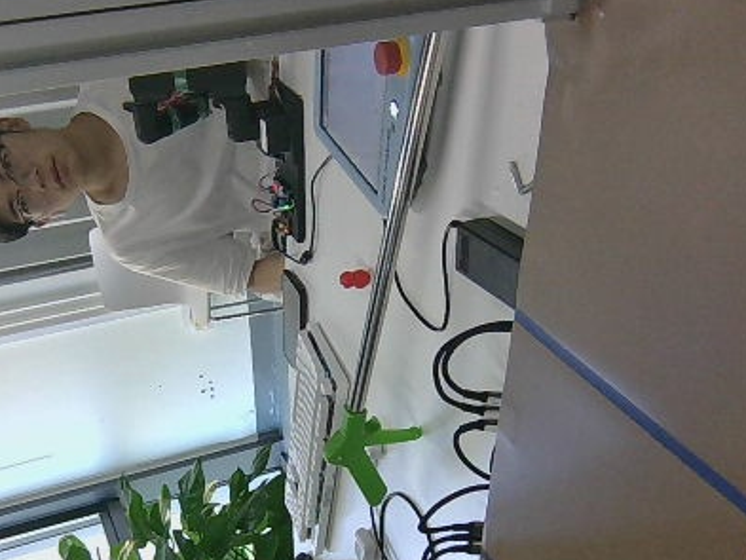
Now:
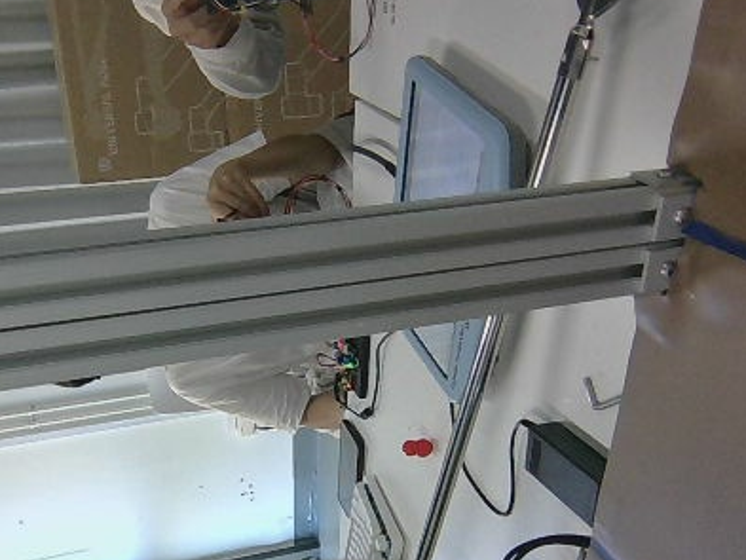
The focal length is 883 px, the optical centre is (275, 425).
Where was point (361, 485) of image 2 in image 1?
[304, 332]
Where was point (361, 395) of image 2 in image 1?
[299, 240]
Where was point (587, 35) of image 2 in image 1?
out of view
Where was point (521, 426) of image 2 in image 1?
[450, 228]
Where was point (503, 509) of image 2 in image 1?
[439, 325]
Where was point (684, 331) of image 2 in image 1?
[594, 57]
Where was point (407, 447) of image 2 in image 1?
[344, 278]
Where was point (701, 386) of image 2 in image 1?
[612, 113]
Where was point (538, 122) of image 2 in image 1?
out of view
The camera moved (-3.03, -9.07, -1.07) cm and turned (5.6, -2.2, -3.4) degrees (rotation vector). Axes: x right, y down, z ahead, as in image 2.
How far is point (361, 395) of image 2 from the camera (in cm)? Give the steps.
In image 1: (299, 240)
Lens distortion: small
Corrected for the turn = (299, 240) rotated by (-5.6, 2.2, 3.4) degrees = (341, 331)
Parallax in y = 331 - 395 = -64 px
Pixels from centre = 331 - 425 = -94 px
Depth = (focal length * move down - pixels from centre * move ahead) / parallax = (883 * (-9.07) - (-94) * (-1.07)) / (-64) = (-8008.81 - 100.58) / (-64) = -8109.39 / (-64) = 126.7 cm
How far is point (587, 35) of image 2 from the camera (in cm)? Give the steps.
In image 1: out of view, so can't triangulate
Depth ~ 63.8 cm
